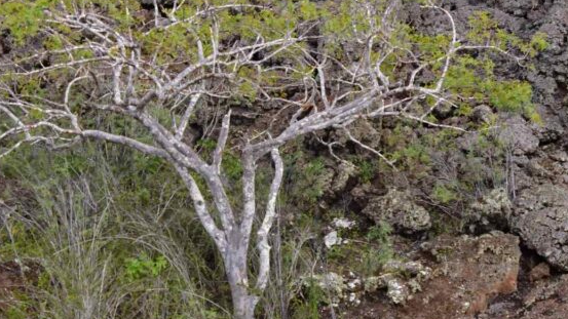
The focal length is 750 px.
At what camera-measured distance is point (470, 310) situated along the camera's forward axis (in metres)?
5.66

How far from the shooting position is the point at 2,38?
8.51m

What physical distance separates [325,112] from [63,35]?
228 centimetres

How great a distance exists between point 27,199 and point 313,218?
2.58 metres

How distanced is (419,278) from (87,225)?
2.68 m

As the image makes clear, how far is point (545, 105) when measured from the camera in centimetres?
759

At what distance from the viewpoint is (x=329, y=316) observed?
573cm

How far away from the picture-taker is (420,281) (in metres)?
5.93

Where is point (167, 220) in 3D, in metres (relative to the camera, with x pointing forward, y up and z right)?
(6.31, -0.50, -0.97)

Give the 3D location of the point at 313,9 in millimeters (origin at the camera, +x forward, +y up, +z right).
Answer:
(5987, 1197, 238)

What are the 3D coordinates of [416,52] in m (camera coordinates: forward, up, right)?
(7.50, 1.07, 1.32)

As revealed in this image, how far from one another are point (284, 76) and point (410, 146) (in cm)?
153

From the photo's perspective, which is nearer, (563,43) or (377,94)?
(377,94)

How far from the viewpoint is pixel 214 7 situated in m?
5.55

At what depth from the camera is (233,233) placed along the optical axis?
214 inches

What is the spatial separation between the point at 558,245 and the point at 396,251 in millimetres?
1280

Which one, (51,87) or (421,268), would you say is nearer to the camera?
(421,268)

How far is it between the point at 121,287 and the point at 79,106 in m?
2.99

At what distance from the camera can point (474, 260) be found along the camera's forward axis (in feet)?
19.8

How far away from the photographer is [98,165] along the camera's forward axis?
6.76 metres

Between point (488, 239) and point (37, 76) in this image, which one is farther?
point (37, 76)
